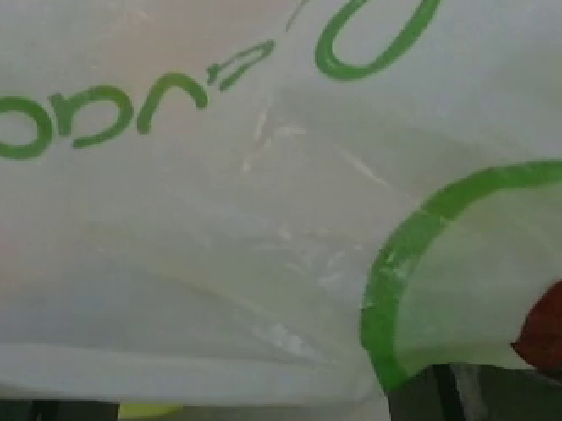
The surface at (x=319, y=2) lies at a distance from the surface at (x=314, y=43) of about 1.5 centimeters.
The surface at (x=417, y=362) lies at a distance from the surface at (x=200, y=88) of about 10.5 centimeters.
The surface at (x=258, y=125) lies at a distance from the surface at (x=330, y=44) of about 3.3 centimeters.
Between the surface at (x=417, y=362) and the surface at (x=319, y=2), the lens is nearest to the surface at (x=417, y=362).
From the viewpoint of this photo, the surface at (x=314, y=43) is 18.8 centimeters away.
